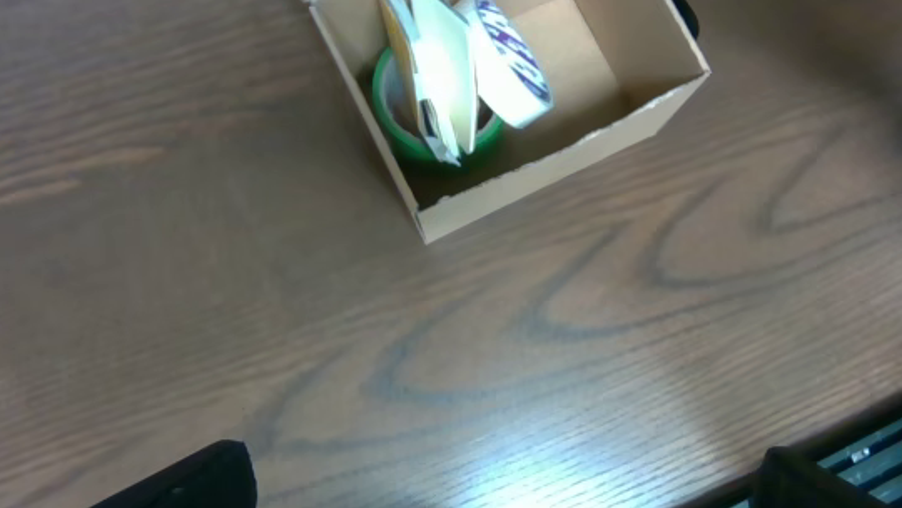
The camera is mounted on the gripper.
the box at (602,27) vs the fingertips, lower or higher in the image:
higher
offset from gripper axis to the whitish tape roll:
right: 0.8 cm; up: 3.4 cm
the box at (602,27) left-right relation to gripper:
right
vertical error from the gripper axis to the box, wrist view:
up: 6.5 cm
